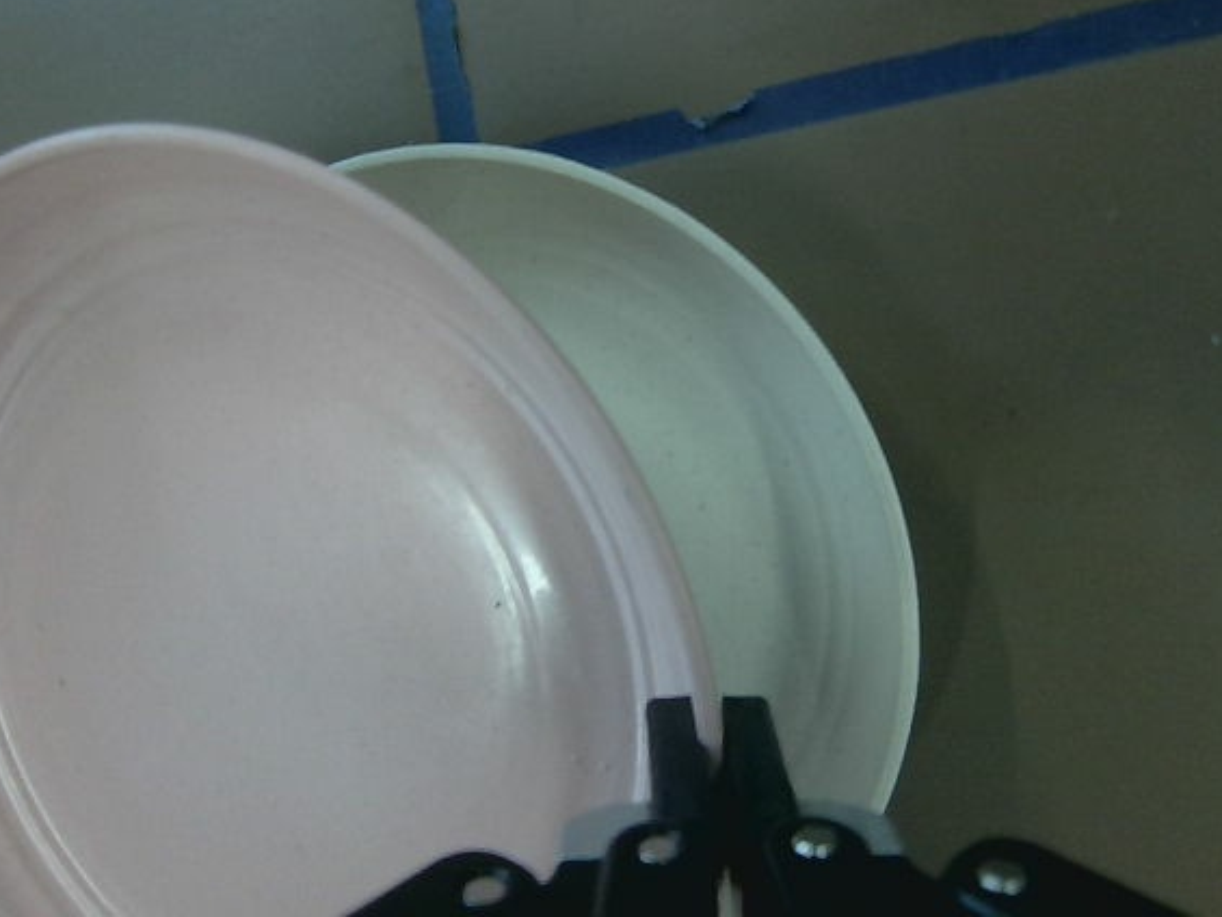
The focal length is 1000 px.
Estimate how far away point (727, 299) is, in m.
0.205
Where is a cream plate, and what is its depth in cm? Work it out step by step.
Position in the image: (753, 463)
Edges: (501, 148), (914, 711)
Apparent span = √((914 - 501)² + (711 - 148)²) = 698 px
Physical span ≈ 14.1 cm
Depth = focal length · physical span / apparent span = 1000 · 14.1 / 698 = 20.2 cm
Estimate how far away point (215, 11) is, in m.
0.257
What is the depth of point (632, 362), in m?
0.223
